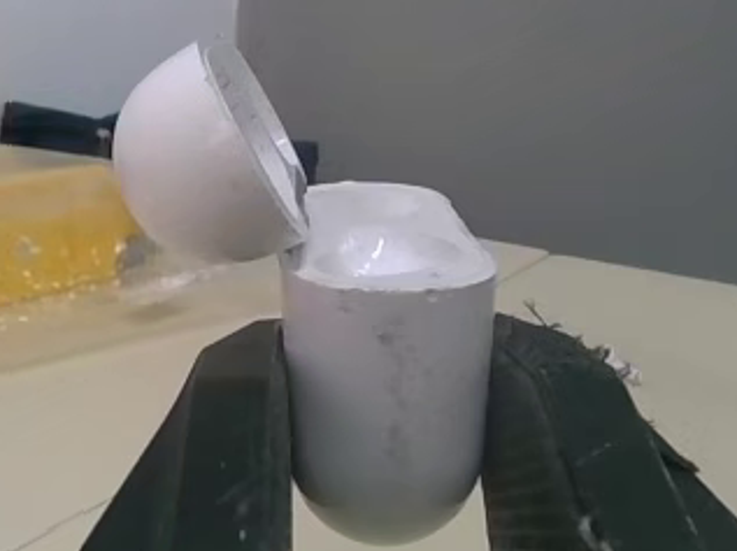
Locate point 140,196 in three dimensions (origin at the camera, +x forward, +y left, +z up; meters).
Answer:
(0.082, 0.021, 0.007)

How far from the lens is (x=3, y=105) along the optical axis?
693 millimetres

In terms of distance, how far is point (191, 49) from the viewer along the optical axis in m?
0.083

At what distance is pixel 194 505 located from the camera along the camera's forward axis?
0.065 m

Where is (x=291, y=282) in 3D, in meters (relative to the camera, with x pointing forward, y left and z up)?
(0.084, 0.007, -0.001)

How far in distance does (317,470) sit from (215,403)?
0.015 m

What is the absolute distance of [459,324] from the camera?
0.081 m

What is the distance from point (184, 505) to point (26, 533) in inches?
9.98

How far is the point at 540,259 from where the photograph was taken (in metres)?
0.695

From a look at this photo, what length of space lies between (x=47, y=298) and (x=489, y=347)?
0.462m

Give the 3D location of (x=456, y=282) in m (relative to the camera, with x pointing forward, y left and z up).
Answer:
(0.080, -0.008, -0.001)

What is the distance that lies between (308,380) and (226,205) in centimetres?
1.8

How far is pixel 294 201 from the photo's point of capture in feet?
0.285

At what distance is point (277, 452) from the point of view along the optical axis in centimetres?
7.2

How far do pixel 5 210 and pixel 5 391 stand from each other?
12.9cm

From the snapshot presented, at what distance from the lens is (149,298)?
0.518m

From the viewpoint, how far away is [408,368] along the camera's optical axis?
0.263 ft

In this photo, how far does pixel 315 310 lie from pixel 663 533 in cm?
3.4
